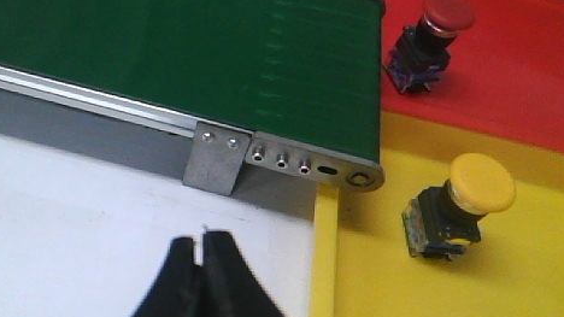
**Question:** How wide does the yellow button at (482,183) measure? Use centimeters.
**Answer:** Approximately 3.5 centimeters.

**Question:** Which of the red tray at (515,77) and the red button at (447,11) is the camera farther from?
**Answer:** The red tray.

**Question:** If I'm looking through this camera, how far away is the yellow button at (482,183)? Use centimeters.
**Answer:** Approximately 33.7 centimeters.

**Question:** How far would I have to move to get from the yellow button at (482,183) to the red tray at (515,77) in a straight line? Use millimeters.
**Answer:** Approximately 209 millimeters.

